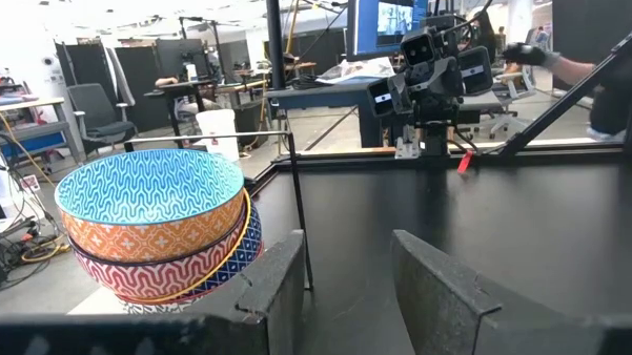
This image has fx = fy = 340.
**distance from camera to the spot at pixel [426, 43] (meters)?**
0.534 m

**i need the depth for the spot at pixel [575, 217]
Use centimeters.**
45.1 cm

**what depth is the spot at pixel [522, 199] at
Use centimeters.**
52.2 cm

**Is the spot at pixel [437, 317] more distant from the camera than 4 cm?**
yes

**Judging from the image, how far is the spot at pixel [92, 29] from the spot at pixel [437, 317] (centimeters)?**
614.7 cm

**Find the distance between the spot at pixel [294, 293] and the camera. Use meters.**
0.084 m

